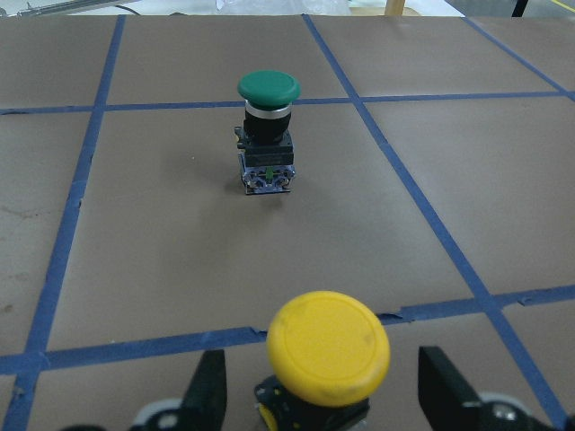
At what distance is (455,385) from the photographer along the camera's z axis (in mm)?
122

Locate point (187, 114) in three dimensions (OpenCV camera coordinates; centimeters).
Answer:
(-9.3, -8.7, 36.9)

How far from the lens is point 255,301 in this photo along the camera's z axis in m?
0.23

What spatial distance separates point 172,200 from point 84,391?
13.3 cm

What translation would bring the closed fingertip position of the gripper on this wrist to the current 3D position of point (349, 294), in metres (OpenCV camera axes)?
(0.022, -0.014, 0.078)

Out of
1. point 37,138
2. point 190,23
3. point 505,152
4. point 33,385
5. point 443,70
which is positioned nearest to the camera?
point 33,385

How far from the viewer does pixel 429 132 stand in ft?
1.22

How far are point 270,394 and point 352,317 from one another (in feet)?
0.15

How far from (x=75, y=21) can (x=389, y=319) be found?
518mm

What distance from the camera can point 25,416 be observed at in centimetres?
18.0

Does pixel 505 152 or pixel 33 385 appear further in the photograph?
pixel 505 152

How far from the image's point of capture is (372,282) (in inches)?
9.64

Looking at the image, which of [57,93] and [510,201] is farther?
[57,93]

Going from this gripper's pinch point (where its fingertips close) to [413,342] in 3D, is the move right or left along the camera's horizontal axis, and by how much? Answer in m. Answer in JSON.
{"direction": "right", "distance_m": 0.053}

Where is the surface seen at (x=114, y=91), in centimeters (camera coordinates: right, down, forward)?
(-16.8, -11.5, 39.2)

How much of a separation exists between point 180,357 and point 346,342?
108 mm

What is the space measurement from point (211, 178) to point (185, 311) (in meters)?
0.11

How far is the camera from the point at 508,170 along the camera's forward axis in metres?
0.34

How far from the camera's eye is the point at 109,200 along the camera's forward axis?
28.2cm

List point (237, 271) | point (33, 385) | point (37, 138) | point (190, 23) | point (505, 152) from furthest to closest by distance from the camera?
point (190, 23) > point (505, 152) > point (37, 138) > point (237, 271) > point (33, 385)

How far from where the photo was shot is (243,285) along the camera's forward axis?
0.781 ft

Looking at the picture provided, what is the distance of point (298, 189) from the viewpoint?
303 mm

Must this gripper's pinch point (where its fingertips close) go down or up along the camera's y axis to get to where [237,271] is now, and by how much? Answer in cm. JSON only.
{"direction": "up", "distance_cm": 2.5}

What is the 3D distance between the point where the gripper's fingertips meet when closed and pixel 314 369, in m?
0.04

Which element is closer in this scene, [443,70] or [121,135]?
[121,135]

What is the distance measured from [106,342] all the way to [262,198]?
0.13 meters

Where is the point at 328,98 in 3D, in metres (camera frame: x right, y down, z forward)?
(0.035, -0.112, 0.407)
